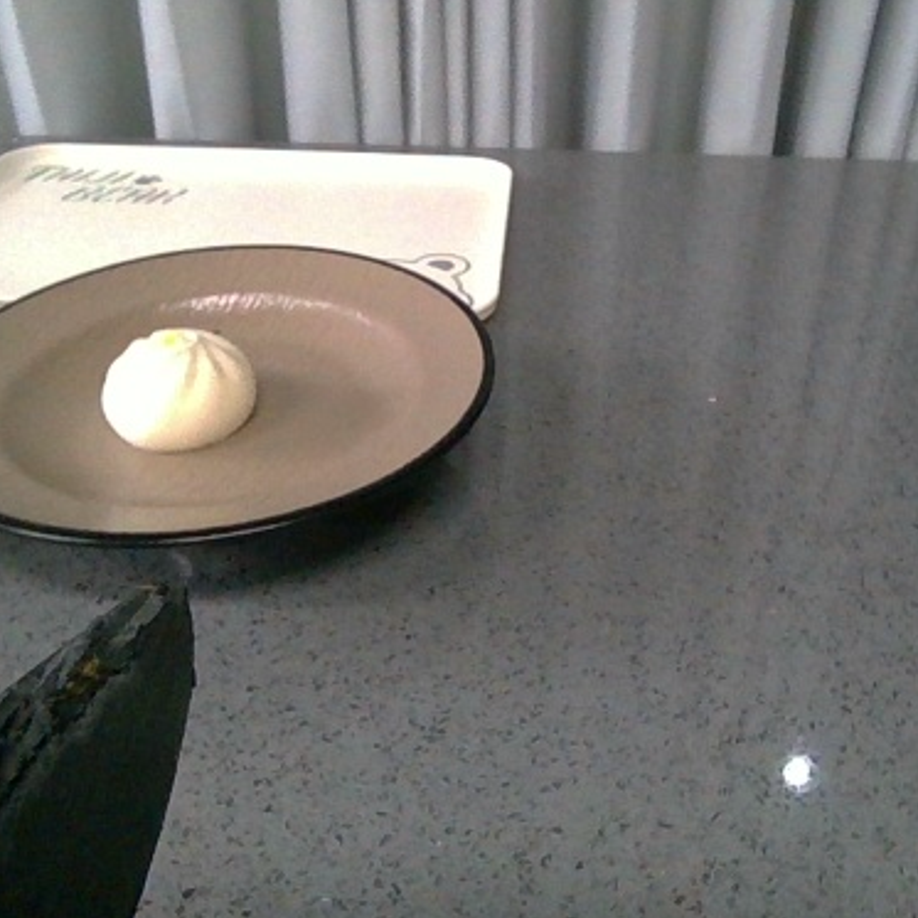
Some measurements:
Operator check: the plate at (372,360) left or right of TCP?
left
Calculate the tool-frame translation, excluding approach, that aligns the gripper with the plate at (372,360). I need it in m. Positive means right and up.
[-0.058, -0.126]
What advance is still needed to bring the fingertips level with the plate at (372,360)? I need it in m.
0.288
